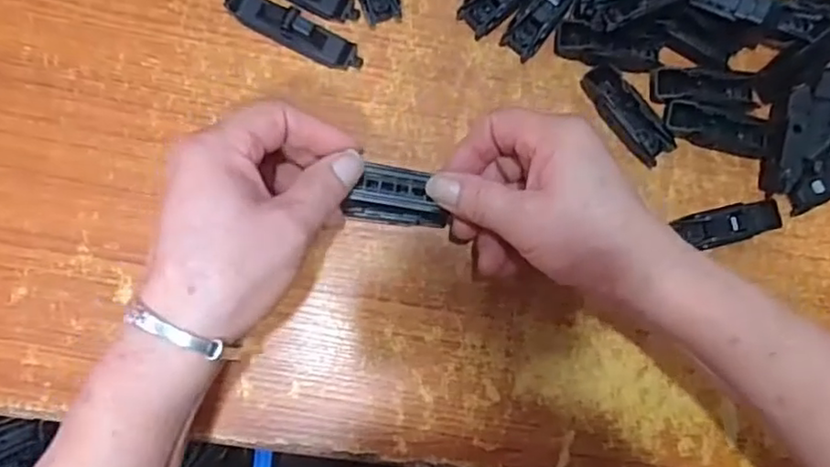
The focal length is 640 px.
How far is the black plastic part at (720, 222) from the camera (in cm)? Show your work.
Edge pixels: (680, 237), (780, 212)
Physical size ≈ 6.3 cm
Size in the image = √((780 − 680)² + (237 − 212)²) = 103 px
Distance from the camera = focal length × physical size ÷ size in the image = 640 × 6.3 ÷ 103 = 39.1 cm
